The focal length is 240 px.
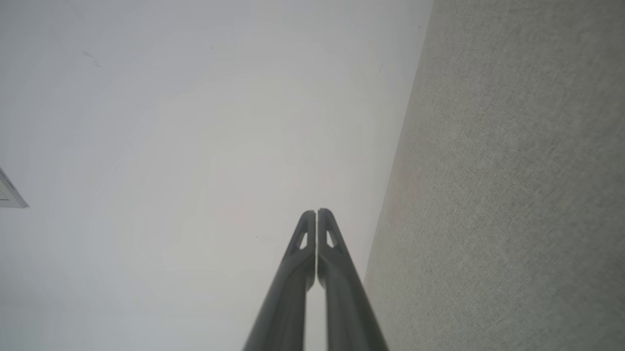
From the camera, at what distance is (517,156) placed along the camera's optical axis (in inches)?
6.22

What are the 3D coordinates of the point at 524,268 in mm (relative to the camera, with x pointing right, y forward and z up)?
(136, 150, -60)

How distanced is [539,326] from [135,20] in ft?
2.212

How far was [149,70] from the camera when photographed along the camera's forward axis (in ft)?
1.569

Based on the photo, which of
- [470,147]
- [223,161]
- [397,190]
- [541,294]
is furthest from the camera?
[223,161]

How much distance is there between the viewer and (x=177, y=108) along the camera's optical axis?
0.515m

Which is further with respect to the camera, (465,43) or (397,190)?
(397,190)

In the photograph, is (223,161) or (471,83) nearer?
(471,83)

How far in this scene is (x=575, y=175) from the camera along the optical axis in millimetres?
122

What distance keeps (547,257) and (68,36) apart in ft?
2.430

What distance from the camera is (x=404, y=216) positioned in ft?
1.151

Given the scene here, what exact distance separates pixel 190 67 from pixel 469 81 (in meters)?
0.494

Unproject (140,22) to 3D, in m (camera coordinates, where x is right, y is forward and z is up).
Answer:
(-0.324, 0.439, 0.287)

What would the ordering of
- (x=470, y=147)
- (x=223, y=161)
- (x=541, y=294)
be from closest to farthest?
1. (x=541, y=294)
2. (x=470, y=147)
3. (x=223, y=161)

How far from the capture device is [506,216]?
0.166 metres

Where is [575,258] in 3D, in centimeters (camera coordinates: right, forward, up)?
(13.9, 12.1, -4.4)

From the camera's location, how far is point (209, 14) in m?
0.450

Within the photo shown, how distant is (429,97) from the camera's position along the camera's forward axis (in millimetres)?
292

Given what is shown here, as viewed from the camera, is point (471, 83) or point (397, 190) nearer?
point (471, 83)

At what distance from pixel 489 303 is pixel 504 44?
194 mm

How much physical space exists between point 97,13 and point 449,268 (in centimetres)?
68.8

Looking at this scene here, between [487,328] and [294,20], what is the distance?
21.63 inches

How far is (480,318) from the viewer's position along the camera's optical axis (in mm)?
187
